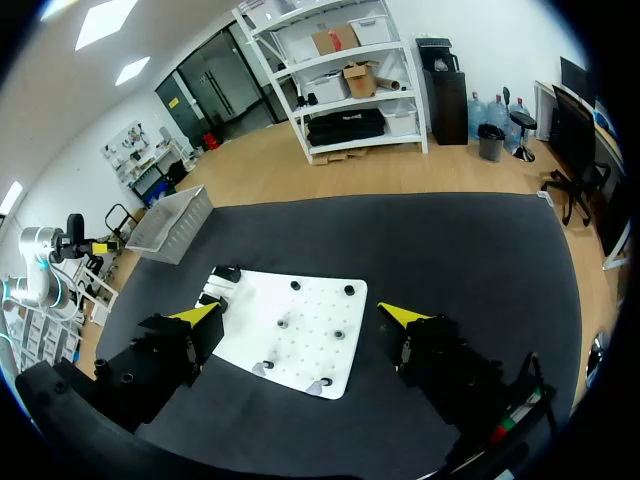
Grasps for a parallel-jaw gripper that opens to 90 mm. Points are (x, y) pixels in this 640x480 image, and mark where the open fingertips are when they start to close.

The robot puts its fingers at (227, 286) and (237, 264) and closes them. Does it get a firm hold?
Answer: Yes

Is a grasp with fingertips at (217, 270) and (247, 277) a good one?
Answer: Yes

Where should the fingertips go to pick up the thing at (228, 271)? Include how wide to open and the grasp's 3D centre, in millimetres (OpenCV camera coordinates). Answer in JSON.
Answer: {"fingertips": [[219, 290], [237, 260]], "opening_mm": 68, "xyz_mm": [-142, 76, 364]}

